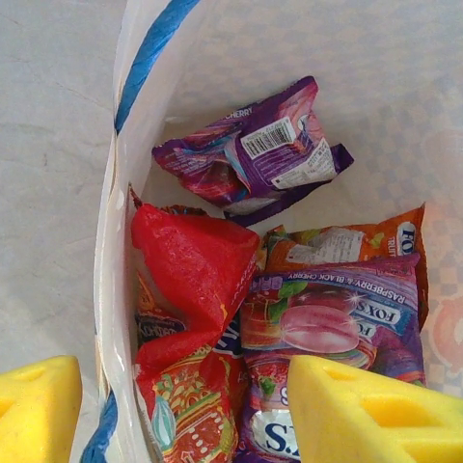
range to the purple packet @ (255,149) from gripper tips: 201 mm
